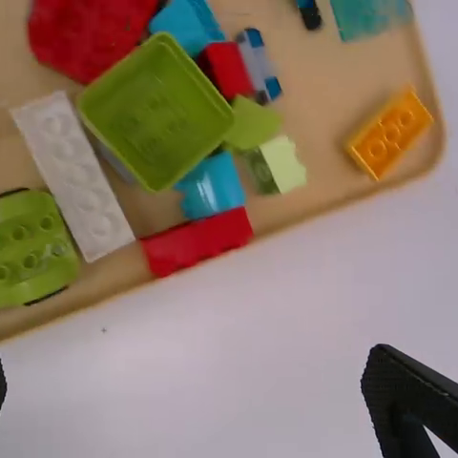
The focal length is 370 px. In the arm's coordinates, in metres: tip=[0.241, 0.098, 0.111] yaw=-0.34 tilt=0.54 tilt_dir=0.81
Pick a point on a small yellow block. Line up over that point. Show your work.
Small yellow block: pixel (403, 119)
Where the gripper would land: (130, 293)
Error right in the image ≈ 0.184 m
Error up in the image ≈ 0.116 m
Image right, in the arm's axes = (cos(yaw), sin(yaw)) = (cos(-0.34), sin(-0.34)) = (0.943, -0.333)
Image up, in the arm's axes = (-sin(yaw), cos(yaw)) = (0.333, 0.943)
Move = error right · image right + error up · image up = 0.184 · (0.943, -0.333) + 0.116 · (0.333, 0.943) = (0.212, 0.048) m
New position = tip + move = (0.241, 0.098) + (0.212, 0.048) = (0.453, 0.146) m
Length of the move = √(0.212² + 0.048²) = 0.217 m
Lined up before the move (within 0.02 m)? 0.217 ≥ 0.02, so no
